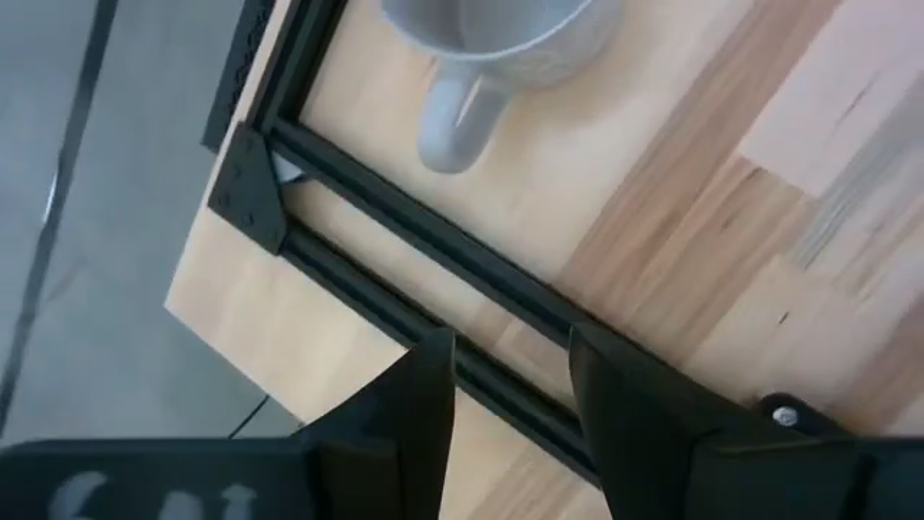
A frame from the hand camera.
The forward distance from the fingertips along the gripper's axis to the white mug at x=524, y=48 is 8.0 cm.
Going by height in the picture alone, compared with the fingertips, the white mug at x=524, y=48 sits higher.
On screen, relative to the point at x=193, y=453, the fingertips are higher.
